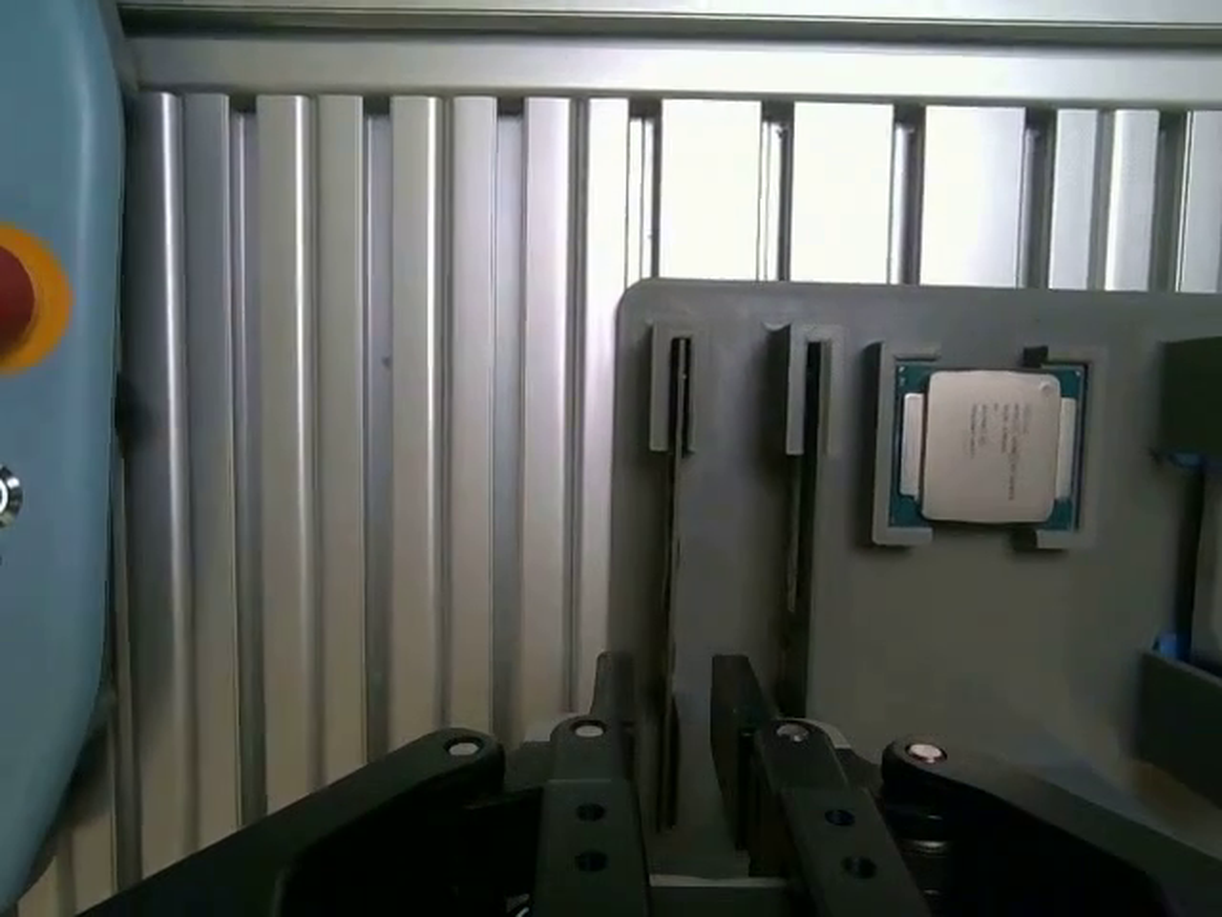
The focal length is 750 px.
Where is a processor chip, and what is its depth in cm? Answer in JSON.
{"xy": [995, 457], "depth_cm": 20.9}
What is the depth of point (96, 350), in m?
0.193
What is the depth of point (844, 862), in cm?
7.6
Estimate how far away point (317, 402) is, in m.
0.233
